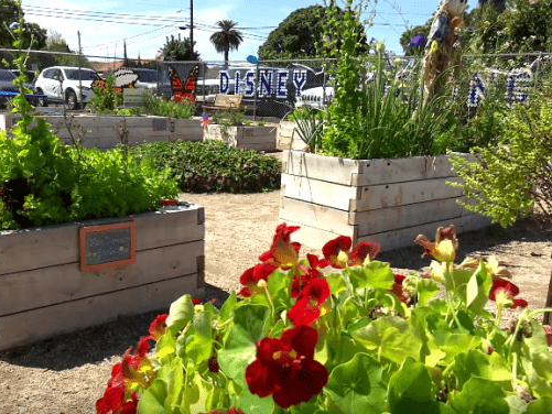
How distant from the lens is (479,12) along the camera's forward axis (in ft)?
29.7

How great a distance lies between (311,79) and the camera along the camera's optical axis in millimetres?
20773

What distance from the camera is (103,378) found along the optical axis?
2.74 meters

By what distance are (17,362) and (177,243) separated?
1105 millimetres

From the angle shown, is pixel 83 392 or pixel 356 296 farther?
pixel 83 392

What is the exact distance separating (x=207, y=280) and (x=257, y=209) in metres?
2.64

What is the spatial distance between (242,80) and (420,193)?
16.5 m

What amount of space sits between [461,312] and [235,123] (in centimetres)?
1185

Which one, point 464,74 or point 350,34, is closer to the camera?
point 350,34

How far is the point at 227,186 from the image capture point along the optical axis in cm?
776

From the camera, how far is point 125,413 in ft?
3.33

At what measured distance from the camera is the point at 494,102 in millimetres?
6225

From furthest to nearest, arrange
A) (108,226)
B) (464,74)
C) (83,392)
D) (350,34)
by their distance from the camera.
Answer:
(464,74) > (350,34) > (108,226) > (83,392)

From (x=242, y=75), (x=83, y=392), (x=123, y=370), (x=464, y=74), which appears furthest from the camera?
(x=242, y=75)

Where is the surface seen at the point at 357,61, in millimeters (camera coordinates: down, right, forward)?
(-1302, 726, 5118)

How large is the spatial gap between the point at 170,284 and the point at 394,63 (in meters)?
3.43

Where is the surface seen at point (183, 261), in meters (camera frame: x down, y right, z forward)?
(0.34, -0.57, 3.53)

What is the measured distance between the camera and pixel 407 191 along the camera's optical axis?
4.99 metres

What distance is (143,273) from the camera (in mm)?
3354

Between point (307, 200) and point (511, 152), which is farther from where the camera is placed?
point (307, 200)

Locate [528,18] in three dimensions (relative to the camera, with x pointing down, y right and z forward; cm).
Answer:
(-746, 996, 2284)

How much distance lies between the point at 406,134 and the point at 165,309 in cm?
273

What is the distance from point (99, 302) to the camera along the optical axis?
3.21m
